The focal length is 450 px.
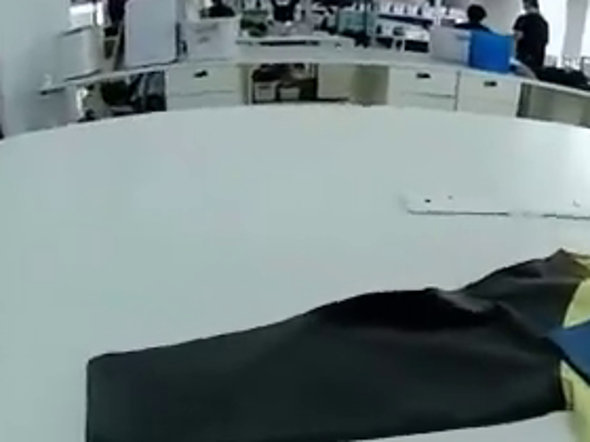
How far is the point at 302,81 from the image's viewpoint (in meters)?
4.792

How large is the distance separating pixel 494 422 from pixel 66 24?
3.250m

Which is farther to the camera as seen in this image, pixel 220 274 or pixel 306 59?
pixel 306 59

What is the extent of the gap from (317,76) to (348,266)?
15.386 ft

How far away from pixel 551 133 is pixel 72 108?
275.1 cm

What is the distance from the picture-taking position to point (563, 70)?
2444mm

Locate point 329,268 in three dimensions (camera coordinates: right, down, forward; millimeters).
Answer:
(31, 42, 394)

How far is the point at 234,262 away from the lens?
0.408 meters

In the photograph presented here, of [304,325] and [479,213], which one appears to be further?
[479,213]

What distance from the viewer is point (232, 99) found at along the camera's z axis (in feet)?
7.375

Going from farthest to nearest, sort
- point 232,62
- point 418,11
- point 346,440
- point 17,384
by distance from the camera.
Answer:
1. point 418,11
2. point 232,62
3. point 17,384
4. point 346,440

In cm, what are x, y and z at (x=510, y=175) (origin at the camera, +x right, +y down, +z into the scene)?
(33.0, -8.1, 63.5)

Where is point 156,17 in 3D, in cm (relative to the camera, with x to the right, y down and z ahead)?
(-72.6, -106.5, 206.1)

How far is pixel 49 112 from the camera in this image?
7.847ft

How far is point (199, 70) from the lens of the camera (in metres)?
2.161

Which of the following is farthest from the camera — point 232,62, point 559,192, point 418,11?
point 418,11

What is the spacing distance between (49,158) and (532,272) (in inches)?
33.95

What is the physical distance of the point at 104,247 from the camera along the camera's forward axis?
1.473 feet

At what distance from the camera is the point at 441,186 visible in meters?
0.580

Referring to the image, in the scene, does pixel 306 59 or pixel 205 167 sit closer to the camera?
pixel 205 167

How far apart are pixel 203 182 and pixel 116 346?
1.092ft

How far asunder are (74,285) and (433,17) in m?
5.988

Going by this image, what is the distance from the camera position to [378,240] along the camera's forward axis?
442 millimetres
